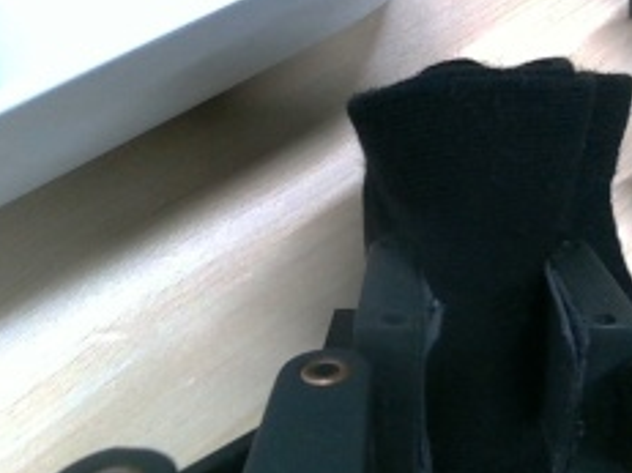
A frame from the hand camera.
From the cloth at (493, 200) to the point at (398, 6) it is 12 cm.
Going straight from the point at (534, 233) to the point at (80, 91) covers 7 cm.
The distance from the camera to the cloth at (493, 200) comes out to 8 cm.
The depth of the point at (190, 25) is 9 cm.
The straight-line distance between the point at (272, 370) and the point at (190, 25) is 10 cm.
